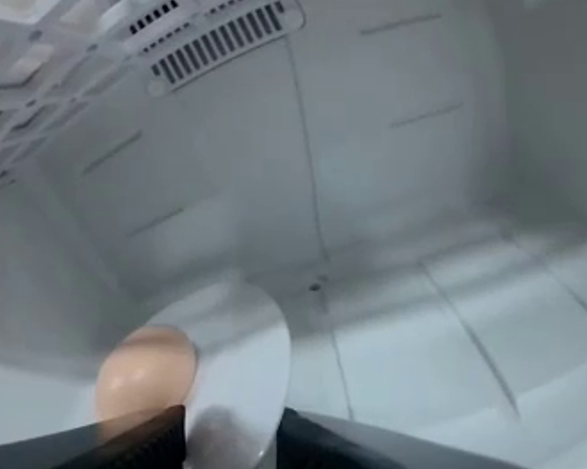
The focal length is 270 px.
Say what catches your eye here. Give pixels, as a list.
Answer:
- white plate [238, 350]
- white grid shelf [18, 82]

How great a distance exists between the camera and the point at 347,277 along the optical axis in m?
0.176

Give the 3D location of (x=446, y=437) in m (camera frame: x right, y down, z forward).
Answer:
(0.063, 0.074, 0.083)

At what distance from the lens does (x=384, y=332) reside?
0.134 metres

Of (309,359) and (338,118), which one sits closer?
(309,359)

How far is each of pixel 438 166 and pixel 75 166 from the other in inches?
10.14

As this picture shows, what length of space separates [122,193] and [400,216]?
20.2 centimetres

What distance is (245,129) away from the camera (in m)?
0.166

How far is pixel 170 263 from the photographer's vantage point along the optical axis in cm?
20.2

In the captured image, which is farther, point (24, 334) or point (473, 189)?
point (473, 189)

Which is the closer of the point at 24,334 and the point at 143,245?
the point at 24,334

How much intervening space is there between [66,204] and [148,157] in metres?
0.083

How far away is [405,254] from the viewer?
177mm

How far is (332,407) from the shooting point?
0.107 m

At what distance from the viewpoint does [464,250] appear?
0.534 ft

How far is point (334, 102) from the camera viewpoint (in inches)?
6.49

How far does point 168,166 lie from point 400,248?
0.541 feet

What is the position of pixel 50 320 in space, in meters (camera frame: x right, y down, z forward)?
(-0.171, 0.057, 0.136)
